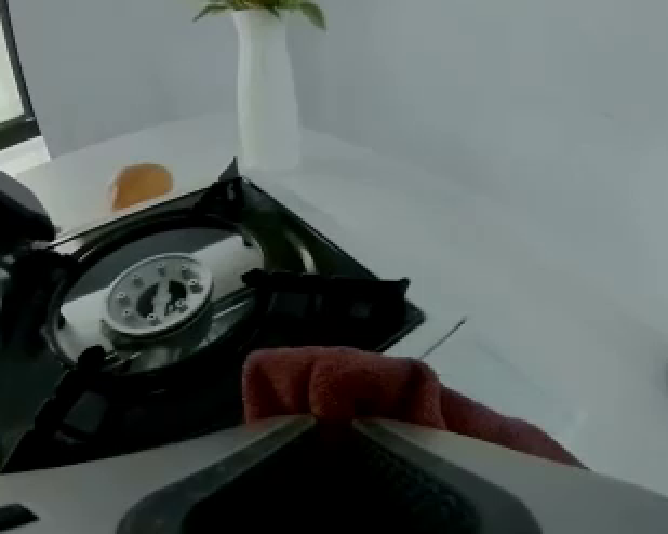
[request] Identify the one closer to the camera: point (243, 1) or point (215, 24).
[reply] point (243, 1)
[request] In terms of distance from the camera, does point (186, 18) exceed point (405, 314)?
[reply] Yes.
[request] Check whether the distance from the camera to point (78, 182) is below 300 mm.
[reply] No.
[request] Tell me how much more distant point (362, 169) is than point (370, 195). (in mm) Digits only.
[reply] 70
